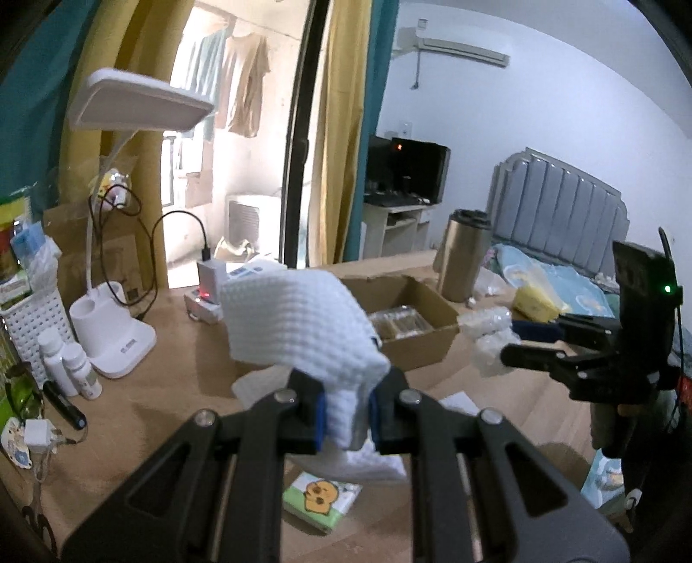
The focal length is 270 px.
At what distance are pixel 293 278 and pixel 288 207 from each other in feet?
4.054

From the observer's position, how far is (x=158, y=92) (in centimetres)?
11.9

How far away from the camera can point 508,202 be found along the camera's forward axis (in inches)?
70.93

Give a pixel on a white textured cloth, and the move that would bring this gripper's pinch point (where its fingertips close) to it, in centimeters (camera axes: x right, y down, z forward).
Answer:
(299,321), offset (-1.7, -1.9, -2.9)

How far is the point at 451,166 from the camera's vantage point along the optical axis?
191.8 cm

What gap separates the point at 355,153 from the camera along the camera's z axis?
1.037 meters

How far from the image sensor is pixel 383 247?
5.361 ft

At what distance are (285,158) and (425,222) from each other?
1.182 metres

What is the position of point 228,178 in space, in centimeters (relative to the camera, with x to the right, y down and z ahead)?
(-102.9, -89.6, 206.9)

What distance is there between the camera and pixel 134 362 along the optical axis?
0.233 m

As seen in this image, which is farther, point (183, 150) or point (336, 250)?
point (183, 150)

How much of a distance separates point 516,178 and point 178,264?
298.1 cm

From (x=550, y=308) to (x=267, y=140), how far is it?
1659mm

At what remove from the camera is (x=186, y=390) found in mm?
232

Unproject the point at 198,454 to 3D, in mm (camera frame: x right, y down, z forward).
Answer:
(-37, 45, 49)

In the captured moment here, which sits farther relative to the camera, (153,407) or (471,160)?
(471,160)

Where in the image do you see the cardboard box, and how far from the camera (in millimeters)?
(419,352), 291 millimeters

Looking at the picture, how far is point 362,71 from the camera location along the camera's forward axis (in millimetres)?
862

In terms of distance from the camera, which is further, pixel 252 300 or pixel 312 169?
pixel 312 169

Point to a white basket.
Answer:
(30,321)
